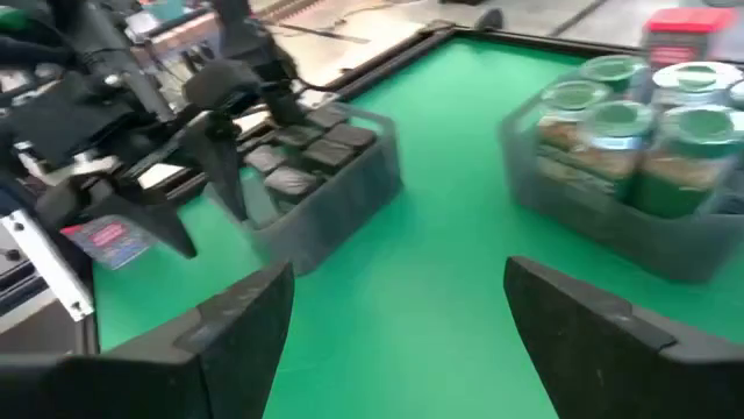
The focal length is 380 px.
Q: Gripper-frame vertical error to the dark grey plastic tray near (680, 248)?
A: down 0.063 metres
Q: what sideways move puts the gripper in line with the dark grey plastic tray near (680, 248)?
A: right 0.207 metres
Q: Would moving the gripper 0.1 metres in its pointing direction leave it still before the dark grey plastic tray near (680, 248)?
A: yes
